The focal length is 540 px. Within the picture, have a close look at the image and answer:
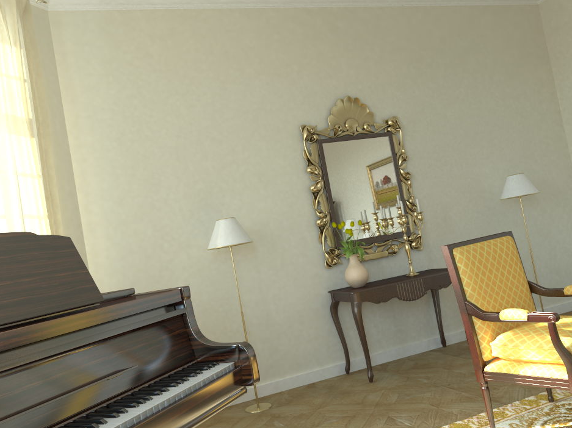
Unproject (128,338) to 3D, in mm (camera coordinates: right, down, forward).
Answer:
(-536, 425, 1832)

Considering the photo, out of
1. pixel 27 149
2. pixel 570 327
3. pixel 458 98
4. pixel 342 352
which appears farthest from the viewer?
pixel 458 98

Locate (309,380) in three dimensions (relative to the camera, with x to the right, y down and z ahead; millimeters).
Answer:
(212, 1490, 4821)

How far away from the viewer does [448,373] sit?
4.38 metres

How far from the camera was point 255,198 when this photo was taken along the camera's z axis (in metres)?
4.87

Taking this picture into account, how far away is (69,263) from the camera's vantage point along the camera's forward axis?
1.80 m

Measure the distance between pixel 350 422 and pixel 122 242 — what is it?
89.4 inches

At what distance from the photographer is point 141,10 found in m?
4.71

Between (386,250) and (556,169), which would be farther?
(556,169)

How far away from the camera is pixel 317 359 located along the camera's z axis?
4891mm

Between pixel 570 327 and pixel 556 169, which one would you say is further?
pixel 556 169

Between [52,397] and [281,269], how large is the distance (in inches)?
135

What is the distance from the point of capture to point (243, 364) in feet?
6.63

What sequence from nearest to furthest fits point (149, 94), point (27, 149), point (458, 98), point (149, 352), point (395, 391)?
point (149, 352), point (27, 149), point (395, 391), point (149, 94), point (458, 98)

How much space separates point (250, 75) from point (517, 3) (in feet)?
11.2

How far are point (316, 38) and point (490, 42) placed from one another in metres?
2.11

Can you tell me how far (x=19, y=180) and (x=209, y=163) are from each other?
159 centimetres

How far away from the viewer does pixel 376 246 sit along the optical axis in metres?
5.19

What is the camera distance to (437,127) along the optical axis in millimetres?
5647

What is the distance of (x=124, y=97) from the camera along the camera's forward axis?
4575 mm

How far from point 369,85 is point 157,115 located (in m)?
2.14

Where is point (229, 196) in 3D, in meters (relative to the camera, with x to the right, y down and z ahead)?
(-0.50, -0.16, 4.79)
